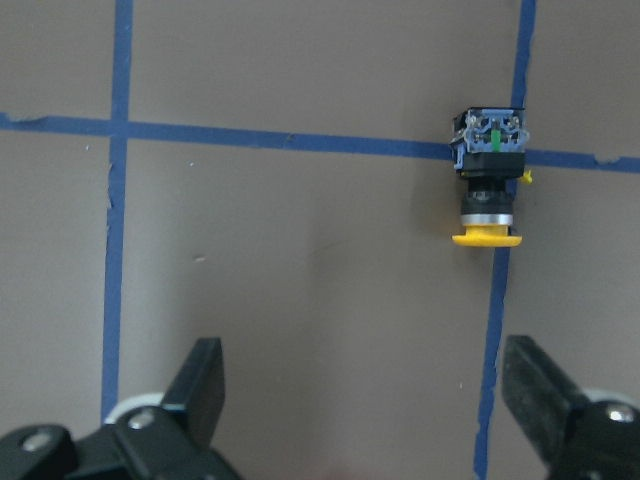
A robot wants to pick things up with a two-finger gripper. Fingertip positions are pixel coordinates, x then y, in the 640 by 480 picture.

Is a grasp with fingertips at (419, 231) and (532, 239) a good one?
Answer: Yes

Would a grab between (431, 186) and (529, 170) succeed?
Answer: Yes

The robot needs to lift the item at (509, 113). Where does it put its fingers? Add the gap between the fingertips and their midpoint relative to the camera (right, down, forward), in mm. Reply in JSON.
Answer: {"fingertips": [[433, 177], [522, 179]], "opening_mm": 56, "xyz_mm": [92, -37, 286]}

